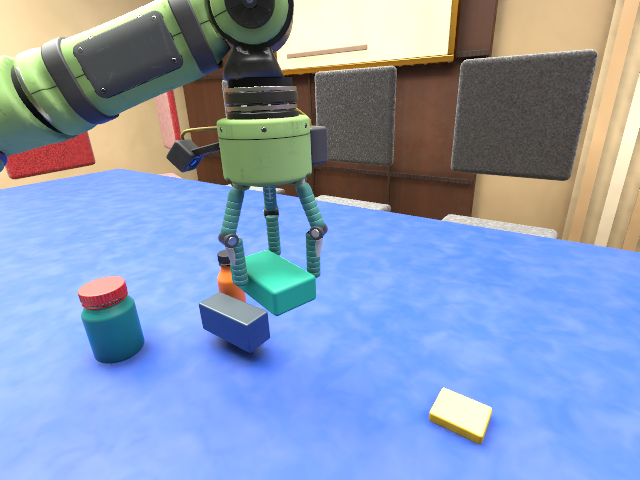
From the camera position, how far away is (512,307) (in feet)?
1.95

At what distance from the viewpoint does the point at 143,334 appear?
56.2 centimetres

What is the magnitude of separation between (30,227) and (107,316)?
33.38 inches

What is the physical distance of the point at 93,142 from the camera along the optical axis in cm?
302.0

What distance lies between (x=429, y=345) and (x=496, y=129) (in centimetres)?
133.9

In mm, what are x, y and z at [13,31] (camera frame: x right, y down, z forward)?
(-2106, -1432, 2489)

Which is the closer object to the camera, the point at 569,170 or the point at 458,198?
the point at 569,170

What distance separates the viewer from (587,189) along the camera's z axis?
6.117 feet

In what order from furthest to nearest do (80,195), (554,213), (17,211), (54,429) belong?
(554,213) → (80,195) → (17,211) → (54,429)

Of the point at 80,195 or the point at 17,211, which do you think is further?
the point at 80,195

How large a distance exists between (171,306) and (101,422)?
0.24 metres

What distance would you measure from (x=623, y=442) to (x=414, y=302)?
30.8cm

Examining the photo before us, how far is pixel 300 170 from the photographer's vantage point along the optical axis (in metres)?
0.32

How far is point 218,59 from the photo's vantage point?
308mm

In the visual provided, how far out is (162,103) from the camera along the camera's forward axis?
2691 mm

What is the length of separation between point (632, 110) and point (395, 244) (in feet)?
5.31

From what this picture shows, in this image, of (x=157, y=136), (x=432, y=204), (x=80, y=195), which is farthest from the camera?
(x=157, y=136)

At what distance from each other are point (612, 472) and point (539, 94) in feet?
4.78

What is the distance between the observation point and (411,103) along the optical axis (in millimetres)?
2262

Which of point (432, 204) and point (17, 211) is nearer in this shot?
point (17, 211)

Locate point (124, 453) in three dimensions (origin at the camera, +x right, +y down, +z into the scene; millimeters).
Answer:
(-201, 220, 373)

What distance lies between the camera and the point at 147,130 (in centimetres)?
336.6

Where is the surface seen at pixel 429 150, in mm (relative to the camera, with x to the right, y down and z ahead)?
(692, -566, 2290)
